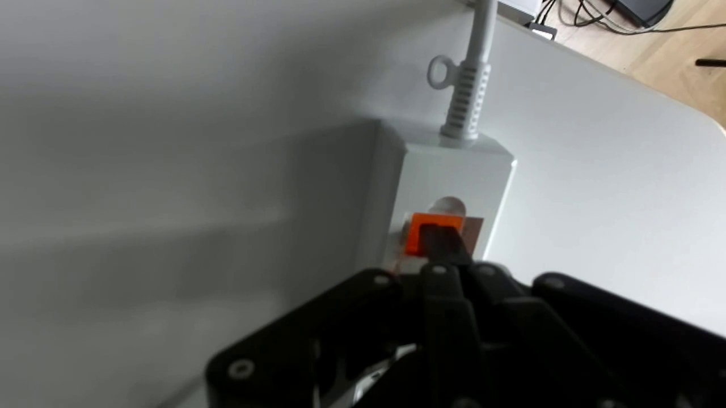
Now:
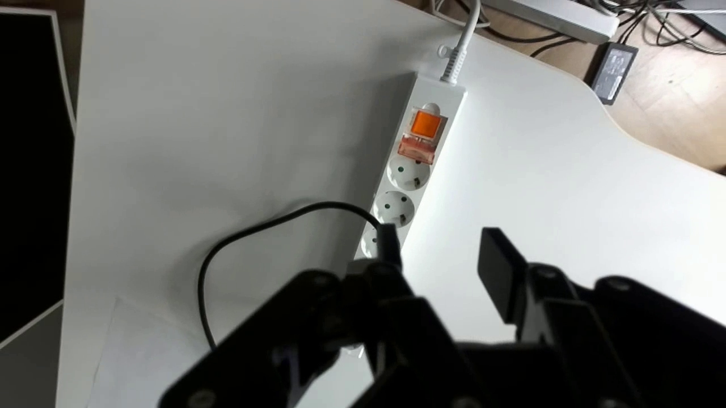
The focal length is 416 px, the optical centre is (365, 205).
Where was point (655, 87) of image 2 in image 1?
hidden
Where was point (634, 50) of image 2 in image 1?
[552, 30]
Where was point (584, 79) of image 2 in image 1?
hidden
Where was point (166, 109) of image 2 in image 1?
out of view
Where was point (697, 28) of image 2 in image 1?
[609, 6]
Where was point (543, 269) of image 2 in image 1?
on the gripper
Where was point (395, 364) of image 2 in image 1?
on the gripper
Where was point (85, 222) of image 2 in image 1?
out of view
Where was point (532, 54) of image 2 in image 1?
hidden
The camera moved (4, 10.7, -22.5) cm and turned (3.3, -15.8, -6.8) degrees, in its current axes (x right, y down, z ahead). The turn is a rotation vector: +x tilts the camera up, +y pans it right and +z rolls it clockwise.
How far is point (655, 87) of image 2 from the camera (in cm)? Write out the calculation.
In image 1: hidden, so can't triangulate
Depth by eye ≈ 105.6 cm
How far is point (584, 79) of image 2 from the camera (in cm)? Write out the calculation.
In image 1: hidden, so can't triangulate
Depth by eye ≈ 107.0 cm
